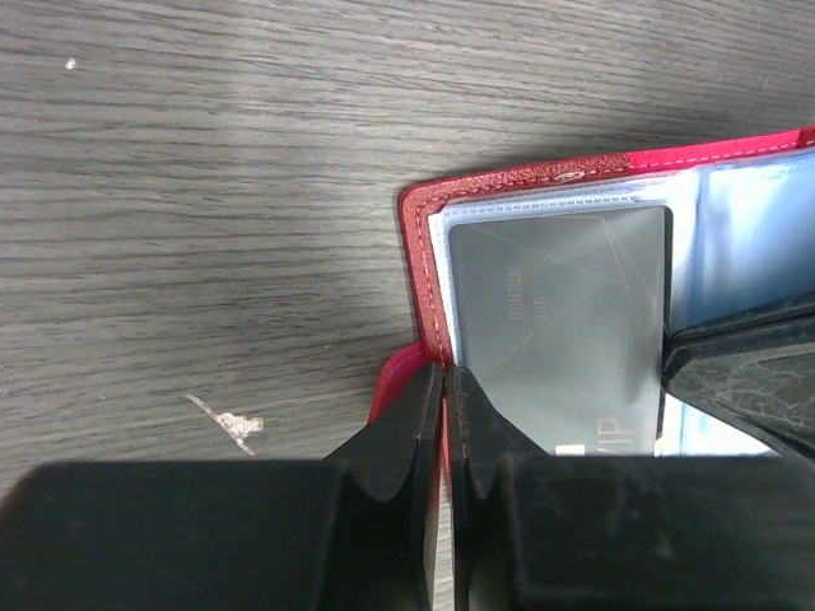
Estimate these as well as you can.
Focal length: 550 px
I'm trying to figure out the layout here. Is the dark grey credit card on the left or the right of the red card holder located at (423, 200) in the photo?

right

Is the gripper's fingertip position short of the dark grey credit card after moving 40 millimeters forward?

no

